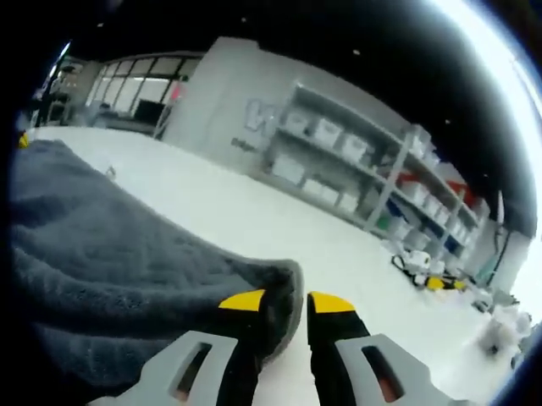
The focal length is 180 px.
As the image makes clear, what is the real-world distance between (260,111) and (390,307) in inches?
105.57

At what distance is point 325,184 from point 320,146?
828mm

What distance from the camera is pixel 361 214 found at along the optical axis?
2569 millimetres

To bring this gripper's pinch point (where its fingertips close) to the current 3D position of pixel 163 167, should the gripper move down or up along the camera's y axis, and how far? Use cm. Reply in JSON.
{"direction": "up", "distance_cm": 17.6}

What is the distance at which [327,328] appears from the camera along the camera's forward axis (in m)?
0.07

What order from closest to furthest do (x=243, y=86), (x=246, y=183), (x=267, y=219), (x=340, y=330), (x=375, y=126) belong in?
1. (x=340, y=330)
2. (x=267, y=219)
3. (x=246, y=183)
4. (x=375, y=126)
5. (x=243, y=86)

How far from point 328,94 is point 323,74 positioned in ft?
1.24

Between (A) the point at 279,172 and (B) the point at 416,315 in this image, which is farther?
(A) the point at 279,172

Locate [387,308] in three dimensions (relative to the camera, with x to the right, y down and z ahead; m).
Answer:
(0.176, 0.164, 0.233)

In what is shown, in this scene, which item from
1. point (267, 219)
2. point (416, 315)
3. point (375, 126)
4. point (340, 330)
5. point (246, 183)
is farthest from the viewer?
point (375, 126)

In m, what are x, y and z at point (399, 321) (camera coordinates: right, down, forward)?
(0.186, 0.177, 0.201)

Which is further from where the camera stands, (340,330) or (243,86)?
(243,86)

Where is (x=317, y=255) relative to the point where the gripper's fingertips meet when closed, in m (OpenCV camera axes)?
(0.055, 0.030, 0.209)

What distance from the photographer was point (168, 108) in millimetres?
1983

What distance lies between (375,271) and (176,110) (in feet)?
10.04

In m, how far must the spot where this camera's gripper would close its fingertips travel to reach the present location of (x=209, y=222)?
0.19

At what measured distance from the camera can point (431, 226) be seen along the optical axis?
2574 millimetres

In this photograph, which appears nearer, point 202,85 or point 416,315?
point 416,315

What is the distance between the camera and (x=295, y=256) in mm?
292

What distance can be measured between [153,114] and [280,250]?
12.636 feet

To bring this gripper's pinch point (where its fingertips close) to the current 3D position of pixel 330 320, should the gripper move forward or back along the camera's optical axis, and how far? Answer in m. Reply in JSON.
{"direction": "back", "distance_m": 0.054}

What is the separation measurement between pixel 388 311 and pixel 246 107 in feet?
9.01

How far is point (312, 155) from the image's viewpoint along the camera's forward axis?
2.44m

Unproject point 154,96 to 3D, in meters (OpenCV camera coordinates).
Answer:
(-2.797, -2.514, 2.580)

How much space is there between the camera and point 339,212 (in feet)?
7.09

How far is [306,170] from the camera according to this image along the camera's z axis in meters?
2.50

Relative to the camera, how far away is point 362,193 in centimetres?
252.4
